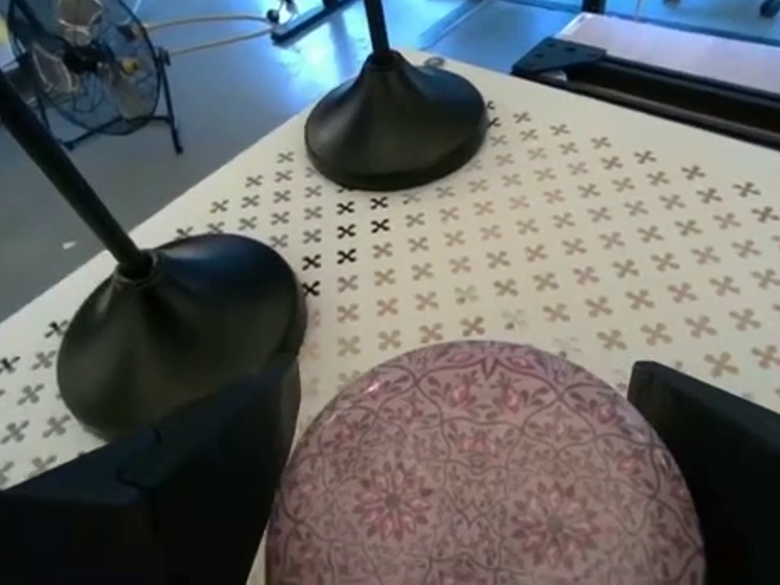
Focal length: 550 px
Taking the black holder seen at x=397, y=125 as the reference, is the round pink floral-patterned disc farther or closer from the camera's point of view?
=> Closer
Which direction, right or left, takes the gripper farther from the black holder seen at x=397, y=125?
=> Right
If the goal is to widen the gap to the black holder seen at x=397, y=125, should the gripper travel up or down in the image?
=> Down
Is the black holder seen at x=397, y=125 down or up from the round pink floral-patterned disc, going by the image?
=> Up
